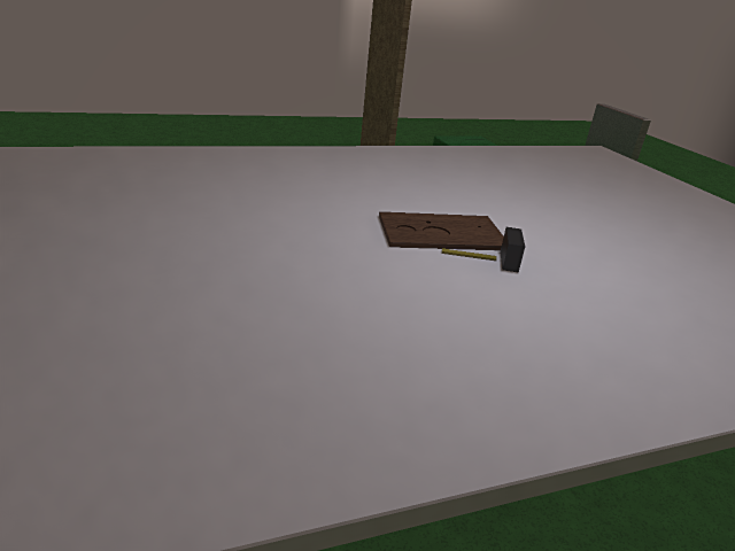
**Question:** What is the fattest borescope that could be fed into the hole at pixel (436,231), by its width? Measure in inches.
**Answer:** Approximately 2.0 inches.

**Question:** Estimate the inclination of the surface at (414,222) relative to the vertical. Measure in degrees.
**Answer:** Approximately 88°.

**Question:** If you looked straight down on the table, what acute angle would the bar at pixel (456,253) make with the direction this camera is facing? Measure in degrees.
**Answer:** Approximately 86°.

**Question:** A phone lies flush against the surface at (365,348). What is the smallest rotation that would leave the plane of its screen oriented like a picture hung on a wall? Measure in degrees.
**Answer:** Approximately 90°.

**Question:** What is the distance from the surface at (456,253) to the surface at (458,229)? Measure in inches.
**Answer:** Approximately 3.7 inches.

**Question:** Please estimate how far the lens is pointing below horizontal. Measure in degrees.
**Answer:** Approximately 29°.

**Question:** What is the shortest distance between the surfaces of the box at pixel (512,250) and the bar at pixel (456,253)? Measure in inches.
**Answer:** Approximately 0.3 inches.

